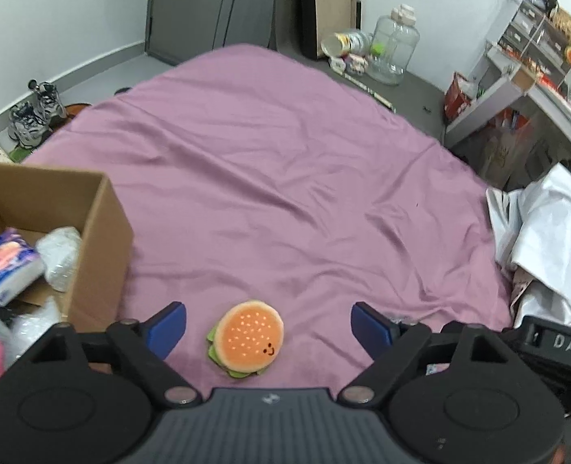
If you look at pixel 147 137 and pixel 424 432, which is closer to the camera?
pixel 424 432

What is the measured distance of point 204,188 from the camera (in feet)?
0.96

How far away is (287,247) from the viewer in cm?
27.8

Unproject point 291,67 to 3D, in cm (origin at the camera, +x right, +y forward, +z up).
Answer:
(1.4, 47.8, 28.9)

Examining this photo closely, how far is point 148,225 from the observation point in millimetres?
254

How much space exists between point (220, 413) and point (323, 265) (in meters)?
0.23

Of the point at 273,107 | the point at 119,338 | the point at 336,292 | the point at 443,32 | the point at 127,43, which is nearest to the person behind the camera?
the point at 119,338

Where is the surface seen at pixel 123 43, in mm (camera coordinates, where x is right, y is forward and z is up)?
(-755, 1081, 902)

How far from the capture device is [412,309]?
0.27 metres

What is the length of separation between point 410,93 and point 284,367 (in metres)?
0.74

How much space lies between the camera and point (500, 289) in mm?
330

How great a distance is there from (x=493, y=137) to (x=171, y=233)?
85.3 cm

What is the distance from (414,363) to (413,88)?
2.774 feet

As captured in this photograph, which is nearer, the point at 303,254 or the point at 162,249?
the point at 162,249

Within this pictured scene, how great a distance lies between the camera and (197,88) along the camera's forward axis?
1.246 feet

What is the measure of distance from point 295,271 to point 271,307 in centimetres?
5.1

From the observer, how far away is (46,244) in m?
0.18

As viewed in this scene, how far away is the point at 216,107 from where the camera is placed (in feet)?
1.20

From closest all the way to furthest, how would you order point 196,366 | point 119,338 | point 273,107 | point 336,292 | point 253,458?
point 253,458 → point 119,338 → point 196,366 → point 336,292 → point 273,107

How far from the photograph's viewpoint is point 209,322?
0.22 metres

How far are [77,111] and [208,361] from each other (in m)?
1.14

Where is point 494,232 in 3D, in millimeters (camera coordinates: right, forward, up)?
(313, 376, 0)

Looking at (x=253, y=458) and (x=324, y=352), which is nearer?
(x=253, y=458)
